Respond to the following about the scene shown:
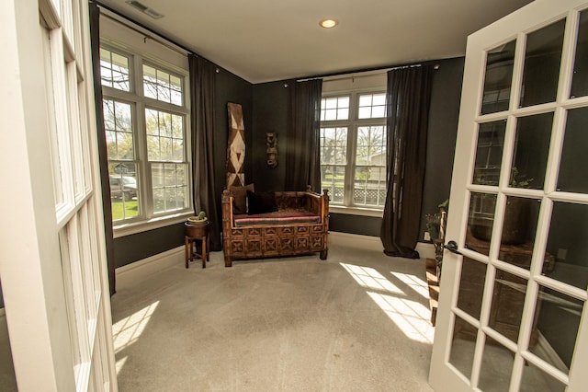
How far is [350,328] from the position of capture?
204 cm

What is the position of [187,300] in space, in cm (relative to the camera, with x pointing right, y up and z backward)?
(-102, -100, -240)

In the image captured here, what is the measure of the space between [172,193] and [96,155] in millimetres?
2308

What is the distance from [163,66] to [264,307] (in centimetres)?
299

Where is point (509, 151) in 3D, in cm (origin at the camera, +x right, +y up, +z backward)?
(98, 20, -113)

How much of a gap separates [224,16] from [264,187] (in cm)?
276

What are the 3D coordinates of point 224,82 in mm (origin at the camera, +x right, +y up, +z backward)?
(-1072, 1754, -3861)

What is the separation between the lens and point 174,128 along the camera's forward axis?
3.24 m

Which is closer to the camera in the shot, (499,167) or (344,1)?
(499,167)

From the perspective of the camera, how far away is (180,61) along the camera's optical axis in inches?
123

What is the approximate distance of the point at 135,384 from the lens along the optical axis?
4.87 feet

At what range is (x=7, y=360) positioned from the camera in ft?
3.22

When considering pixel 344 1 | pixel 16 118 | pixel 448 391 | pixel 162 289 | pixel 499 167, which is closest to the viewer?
pixel 16 118

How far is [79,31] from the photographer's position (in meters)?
0.97

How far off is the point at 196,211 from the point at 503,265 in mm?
3268

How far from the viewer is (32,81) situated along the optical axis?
1.33 ft

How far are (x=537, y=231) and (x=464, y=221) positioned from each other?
0.99 feet

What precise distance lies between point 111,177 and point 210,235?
144 centimetres

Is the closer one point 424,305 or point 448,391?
point 448,391

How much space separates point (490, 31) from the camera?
120cm

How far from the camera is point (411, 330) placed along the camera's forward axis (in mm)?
2037

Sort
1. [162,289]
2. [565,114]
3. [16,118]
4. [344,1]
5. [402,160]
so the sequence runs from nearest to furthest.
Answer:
[16,118], [565,114], [344,1], [162,289], [402,160]

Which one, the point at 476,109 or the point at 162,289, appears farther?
the point at 162,289
